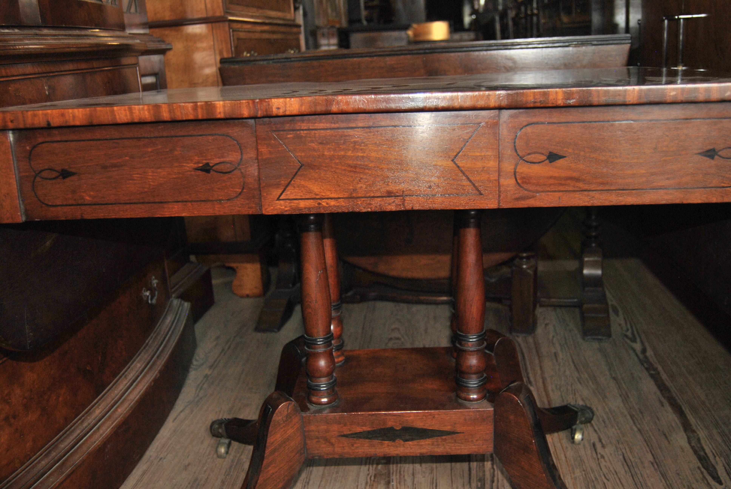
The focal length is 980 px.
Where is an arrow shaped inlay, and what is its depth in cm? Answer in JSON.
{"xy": [400, 433], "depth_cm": 161.0}
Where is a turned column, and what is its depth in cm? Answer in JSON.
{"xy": [471, 308], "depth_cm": 157.4}
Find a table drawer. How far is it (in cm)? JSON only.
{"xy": [138, 170], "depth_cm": 138.1}
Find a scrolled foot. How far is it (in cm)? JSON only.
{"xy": [234, 430], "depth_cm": 176.8}
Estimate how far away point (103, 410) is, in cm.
172.5
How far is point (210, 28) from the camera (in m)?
2.602
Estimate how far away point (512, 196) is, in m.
1.366
